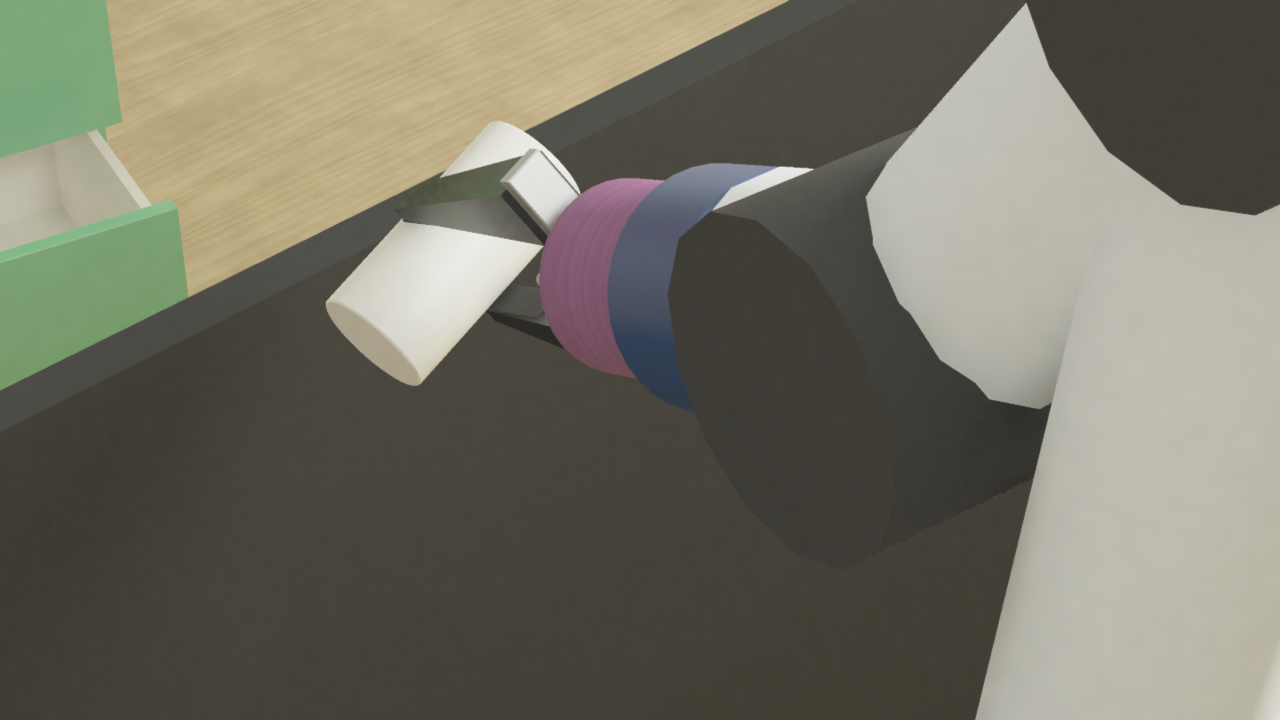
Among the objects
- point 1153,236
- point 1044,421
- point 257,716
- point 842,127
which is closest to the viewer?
point 1153,236

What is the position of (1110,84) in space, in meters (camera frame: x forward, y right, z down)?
(0.578, 0.091, -0.053)

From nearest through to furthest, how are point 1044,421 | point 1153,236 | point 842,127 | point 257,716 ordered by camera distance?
1. point 1153,236
2. point 1044,421
3. point 257,716
4. point 842,127

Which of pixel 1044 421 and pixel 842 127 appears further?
pixel 842 127

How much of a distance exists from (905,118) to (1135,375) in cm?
73.6

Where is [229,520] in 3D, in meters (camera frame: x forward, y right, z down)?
(1.178, -0.161, 0.063)

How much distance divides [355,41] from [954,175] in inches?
86.76

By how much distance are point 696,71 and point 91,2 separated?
90.5cm

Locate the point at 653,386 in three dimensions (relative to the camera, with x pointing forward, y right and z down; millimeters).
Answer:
(837, 4, 7)

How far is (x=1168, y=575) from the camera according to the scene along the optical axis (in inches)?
26.05

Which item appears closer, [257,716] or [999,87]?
[999,87]

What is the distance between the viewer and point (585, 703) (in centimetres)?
141.2

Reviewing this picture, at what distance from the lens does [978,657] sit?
1.655 meters

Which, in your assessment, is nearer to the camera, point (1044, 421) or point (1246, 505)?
point (1246, 505)

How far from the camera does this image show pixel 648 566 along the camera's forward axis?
1.392 meters

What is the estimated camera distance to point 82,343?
2.086 metres

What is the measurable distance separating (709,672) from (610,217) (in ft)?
2.115

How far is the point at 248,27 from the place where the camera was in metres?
2.847

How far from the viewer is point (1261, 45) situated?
1.759 ft

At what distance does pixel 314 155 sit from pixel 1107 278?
2.095 metres

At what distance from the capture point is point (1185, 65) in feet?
1.826

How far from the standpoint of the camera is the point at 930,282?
2.251 ft
